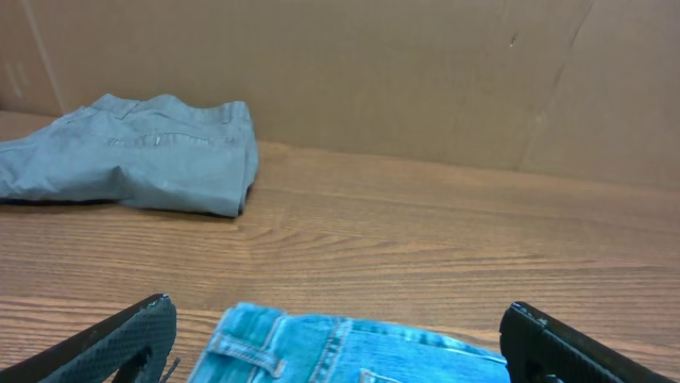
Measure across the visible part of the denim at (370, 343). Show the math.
True size ≈ 20.0 cm
Endpoints: (208, 343), (464, 343)
Size in pixels = 464 − 208 = 256 px
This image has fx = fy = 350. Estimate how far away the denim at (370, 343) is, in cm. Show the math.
Depth = focal length × true size / size in pixels = 350 × 20.0 / 256 = 27.3 cm
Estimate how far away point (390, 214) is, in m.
0.456
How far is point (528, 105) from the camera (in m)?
0.580
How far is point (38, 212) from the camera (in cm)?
36.6
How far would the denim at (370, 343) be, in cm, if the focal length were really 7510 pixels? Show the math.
Depth = focal length × true size / size in pixels = 7510 × 20.0 / 256 = 586.7 cm
